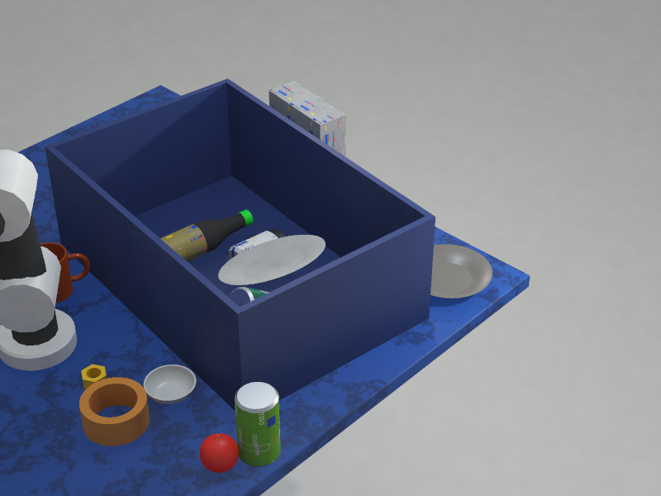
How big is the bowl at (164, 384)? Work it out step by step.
True size: about 8.3 cm
Edges: (144, 384), (195, 384)
Size in the image = 195 - 144 = 51 px
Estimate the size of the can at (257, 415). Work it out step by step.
True size: about 13.1 cm
Edges: (256, 382), (259, 465)
Size in the image = sqrt((259 - 256)^2 + (465 - 382)^2) = 83 px
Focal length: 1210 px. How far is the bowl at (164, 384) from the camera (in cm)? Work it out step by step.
Depth = focal length * true size / size in the image = 1210 * 8.3 / 51 = 196.9 cm
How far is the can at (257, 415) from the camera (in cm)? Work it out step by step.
Depth = focal length * true size / size in the image = 1210 * 13.1 / 83 = 191.0 cm
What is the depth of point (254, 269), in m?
2.100
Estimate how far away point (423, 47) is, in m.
4.772
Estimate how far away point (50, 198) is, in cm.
243.3
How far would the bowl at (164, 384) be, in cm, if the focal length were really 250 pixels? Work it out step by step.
Depth = focal length * true size / size in the image = 250 * 8.3 / 51 = 40.7 cm
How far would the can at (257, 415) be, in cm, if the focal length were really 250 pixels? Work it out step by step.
Depth = focal length * true size / size in the image = 250 * 13.1 / 83 = 39.5 cm
